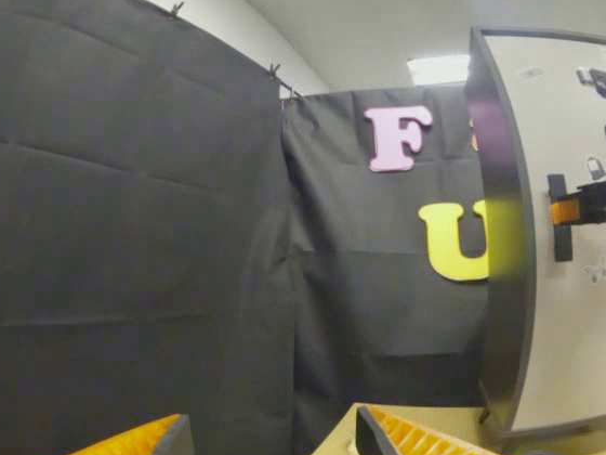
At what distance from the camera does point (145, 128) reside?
0.683 m

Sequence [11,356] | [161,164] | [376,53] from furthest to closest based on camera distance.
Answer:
[376,53], [161,164], [11,356]

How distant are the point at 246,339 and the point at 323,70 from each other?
2631 mm

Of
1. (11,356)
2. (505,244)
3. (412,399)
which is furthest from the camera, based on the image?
(412,399)

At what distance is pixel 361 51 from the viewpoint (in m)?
2.374

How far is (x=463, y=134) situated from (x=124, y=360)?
129.5 centimetres

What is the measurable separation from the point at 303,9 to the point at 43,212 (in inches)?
85.61

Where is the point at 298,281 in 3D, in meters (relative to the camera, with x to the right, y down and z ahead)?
(-0.014, 0.192, 1.078)

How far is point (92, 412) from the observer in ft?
1.505

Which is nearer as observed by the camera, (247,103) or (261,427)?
(261,427)

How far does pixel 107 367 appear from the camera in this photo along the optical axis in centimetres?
51.7

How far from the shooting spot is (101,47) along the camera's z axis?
56.6cm

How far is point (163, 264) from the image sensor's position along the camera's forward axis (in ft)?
2.266

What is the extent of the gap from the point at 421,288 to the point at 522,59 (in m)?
0.759

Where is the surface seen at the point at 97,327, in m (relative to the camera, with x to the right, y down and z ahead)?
(-0.367, 0.205, 0.521)

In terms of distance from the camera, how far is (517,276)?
1.517ft

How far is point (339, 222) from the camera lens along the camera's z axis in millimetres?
1103

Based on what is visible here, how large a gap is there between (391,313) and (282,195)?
541 millimetres

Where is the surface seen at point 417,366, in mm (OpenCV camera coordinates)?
(346, 462, 912)

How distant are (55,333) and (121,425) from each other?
0.831 feet

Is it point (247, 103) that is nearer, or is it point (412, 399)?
point (412, 399)

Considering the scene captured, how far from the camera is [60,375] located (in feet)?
1.402

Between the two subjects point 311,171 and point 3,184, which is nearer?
point 3,184
